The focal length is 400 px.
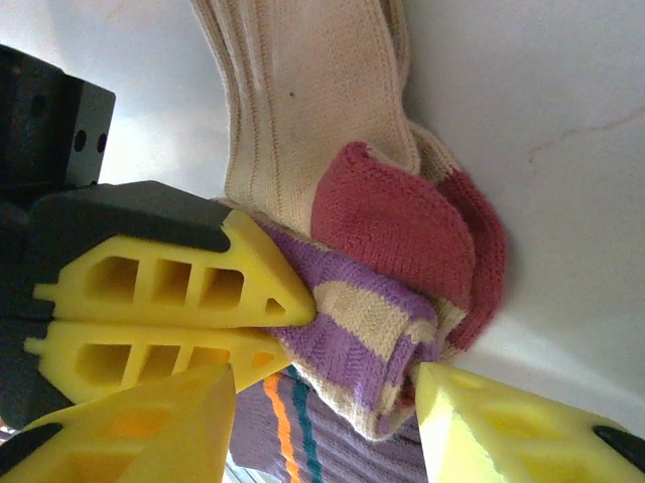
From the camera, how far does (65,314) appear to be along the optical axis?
0.089 m

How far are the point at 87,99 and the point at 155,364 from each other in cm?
7.7

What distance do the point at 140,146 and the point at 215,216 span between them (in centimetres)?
15.2

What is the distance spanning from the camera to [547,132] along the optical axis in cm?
7.9

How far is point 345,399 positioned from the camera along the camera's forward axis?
0.096 m

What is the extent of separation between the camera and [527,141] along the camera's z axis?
0.270ft

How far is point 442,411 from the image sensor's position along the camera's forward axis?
0.075m

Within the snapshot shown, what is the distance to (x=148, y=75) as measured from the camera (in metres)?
0.187

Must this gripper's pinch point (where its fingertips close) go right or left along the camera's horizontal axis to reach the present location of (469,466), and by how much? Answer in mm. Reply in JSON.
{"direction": "right", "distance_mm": 22}

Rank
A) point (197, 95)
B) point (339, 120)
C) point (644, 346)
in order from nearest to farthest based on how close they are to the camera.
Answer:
point (644, 346)
point (339, 120)
point (197, 95)

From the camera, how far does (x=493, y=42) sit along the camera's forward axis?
8.0 centimetres

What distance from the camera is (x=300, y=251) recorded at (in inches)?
4.40

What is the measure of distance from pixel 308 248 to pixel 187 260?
33 mm

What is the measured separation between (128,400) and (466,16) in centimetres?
10.1

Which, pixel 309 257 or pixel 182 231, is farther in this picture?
pixel 309 257

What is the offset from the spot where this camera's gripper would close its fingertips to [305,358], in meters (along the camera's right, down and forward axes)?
(-0.005, -0.003, 0.009)

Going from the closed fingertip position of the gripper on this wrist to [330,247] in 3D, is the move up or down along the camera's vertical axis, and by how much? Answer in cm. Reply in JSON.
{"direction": "up", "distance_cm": 3.2}

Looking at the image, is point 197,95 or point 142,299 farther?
point 197,95

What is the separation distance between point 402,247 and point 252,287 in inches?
1.50

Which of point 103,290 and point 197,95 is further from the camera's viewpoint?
point 197,95

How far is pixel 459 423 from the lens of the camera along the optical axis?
6.6cm

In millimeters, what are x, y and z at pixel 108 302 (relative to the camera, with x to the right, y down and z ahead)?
(-49, 14, 90)

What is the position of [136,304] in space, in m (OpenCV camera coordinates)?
(-0.043, 0.015, 0.093)

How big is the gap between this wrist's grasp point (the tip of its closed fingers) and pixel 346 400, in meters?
0.007

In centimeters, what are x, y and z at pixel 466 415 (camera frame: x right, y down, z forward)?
(2.5, 3.0, 6.7)

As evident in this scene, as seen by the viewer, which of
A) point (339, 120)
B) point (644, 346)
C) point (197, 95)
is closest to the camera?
point (644, 346)

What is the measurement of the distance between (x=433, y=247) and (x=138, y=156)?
198mm
